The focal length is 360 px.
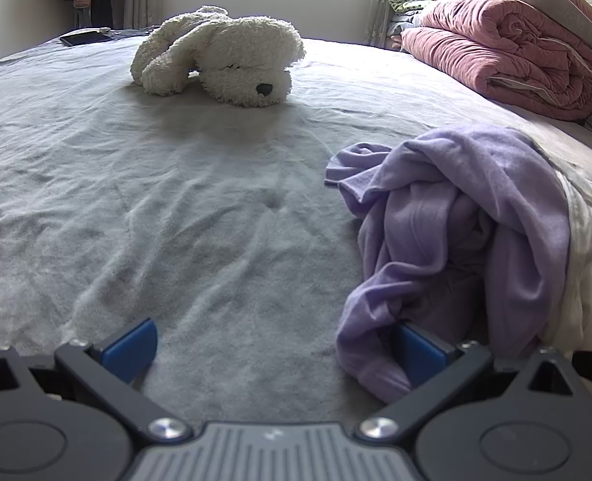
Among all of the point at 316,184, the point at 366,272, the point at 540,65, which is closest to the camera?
the point at 366,272

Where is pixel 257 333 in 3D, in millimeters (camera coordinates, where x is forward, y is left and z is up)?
(152, 16, -40)

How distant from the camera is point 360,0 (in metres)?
2.028

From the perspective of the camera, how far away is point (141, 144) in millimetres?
292

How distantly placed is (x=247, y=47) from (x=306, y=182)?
23.0 centimetres

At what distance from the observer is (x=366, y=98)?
1.729 feet

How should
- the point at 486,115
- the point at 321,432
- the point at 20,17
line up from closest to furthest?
the point at 321,432 → the point at 486,115 → the point at 20,17

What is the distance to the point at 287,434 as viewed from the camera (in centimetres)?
6.1

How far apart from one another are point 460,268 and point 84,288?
181 mm

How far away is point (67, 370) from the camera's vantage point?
0.243 feet

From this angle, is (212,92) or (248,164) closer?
(248,164)

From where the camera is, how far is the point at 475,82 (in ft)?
2.645

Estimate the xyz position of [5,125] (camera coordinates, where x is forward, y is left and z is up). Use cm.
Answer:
(31.6, 34.9, 14.0)

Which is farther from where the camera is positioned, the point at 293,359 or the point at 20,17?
the point at 20,17

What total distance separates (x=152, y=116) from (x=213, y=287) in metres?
0.265

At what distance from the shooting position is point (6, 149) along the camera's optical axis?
0.262 m

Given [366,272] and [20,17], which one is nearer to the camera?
[366,272]

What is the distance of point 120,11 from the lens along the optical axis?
1909 mm

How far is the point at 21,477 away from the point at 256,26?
1.487 ft

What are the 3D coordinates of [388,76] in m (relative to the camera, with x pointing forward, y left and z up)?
(0.755, -0.217, 0.375)

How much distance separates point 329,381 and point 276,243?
0.290ft

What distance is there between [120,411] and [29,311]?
0.368 ft

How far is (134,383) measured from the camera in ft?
0.397
